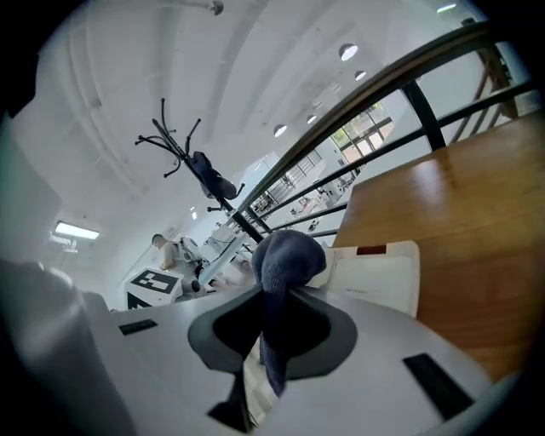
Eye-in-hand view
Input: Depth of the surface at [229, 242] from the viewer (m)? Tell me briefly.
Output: 1.67 m, roughly.
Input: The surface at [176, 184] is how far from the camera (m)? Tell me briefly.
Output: 3.34 m or so.
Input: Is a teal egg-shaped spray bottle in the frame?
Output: No
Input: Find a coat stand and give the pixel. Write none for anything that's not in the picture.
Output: [180, 152]
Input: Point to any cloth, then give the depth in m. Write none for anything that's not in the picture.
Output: [285, 255], 0.10 m
